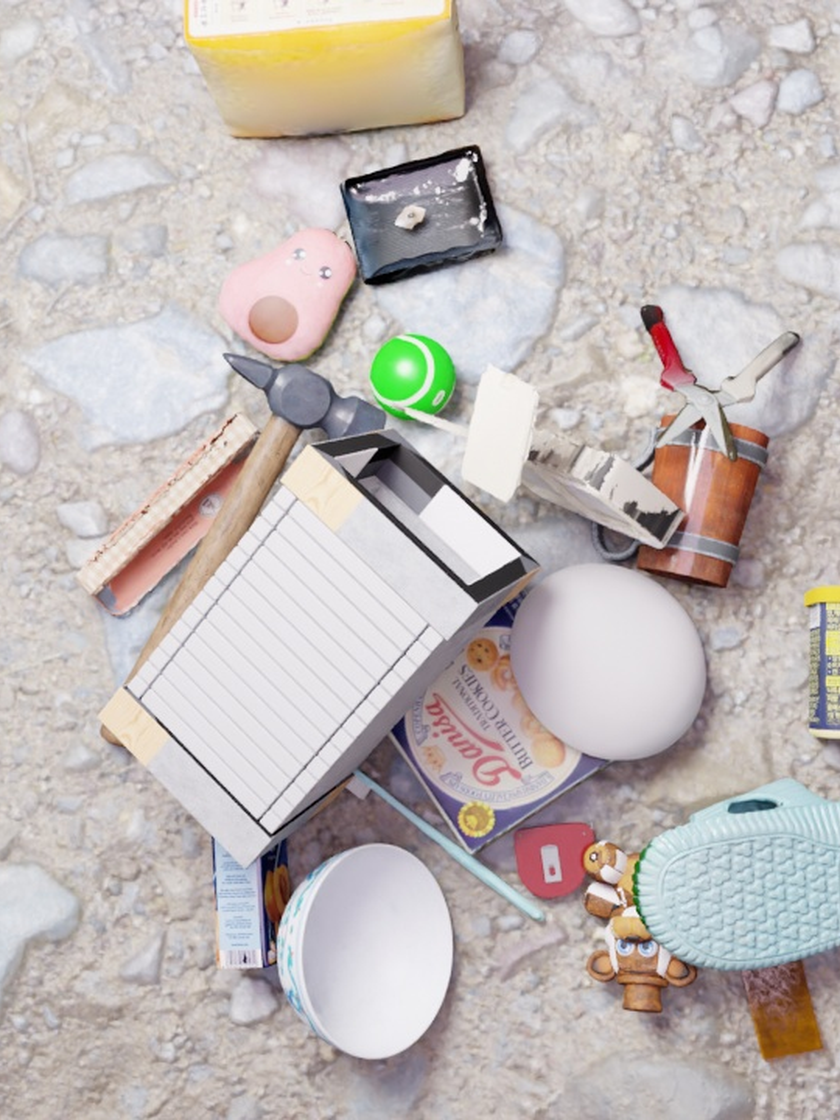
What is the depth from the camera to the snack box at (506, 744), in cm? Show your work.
Edges: (492, 616), (594, 773)
True span parallel to the image plane ~ 13.8 cm
Span in pixels = sqrt((594 - 492)**2 + (773 - 616)**2) = 187 px
Focal length ~ 1430 px
Distance from the camera = focal length * true span / span in pixels = 1430 * 13.8 / 187 = 105.5 cm
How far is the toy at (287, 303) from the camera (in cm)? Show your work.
Edges: (332, 232), (248, 344)
True span parallel to the image plane ~ 10.9 cm
Span in pixels = sqrt((332 - 248)**2 + (344 - 232)**2) = 140 px
Distance from the camera = focal length * true span / span in pixels = 1430 * 10.9 / 140 = 111.3 cm
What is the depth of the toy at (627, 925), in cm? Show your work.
Edges: (583, 853), (661, 1010)
True span parallel to the image plane ~ 12.3 cm
Span in pixels = sqrt((661 - 583)**2 + (1010 - 853)**2) = 175 px
Distance from the camera = focal length * true span / span in pixels = 1430 * 12.3 / 175 = 100.5 cm
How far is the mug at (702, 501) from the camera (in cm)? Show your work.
Edges: (735, 423), (686, 582)
True span parallel to the image plane ~ 12.1 cm
Span in pixels = sqrt((735 - 686)**2 + (582 - 423)**2) = 166 px
Distance from the camera = focal length * true span / span in pixels = 1430 * 12.1 / 166 = 104.2 cm
